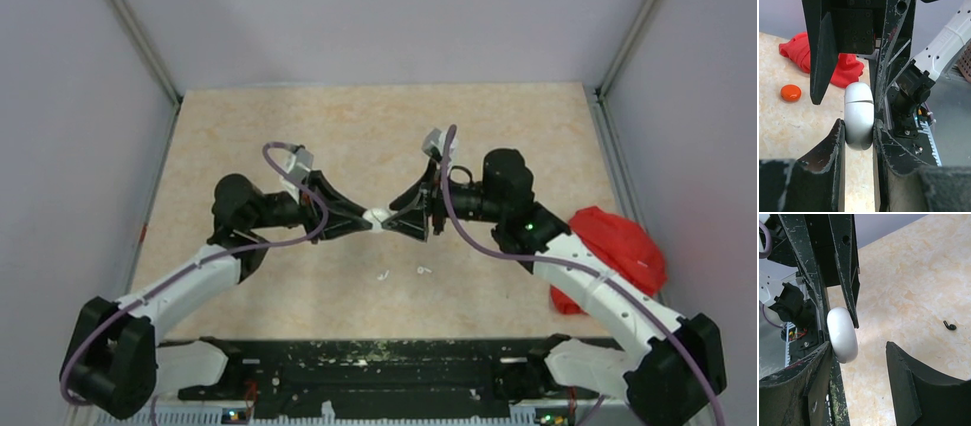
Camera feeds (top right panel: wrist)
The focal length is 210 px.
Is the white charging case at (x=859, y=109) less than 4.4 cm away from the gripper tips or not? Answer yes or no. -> Yes
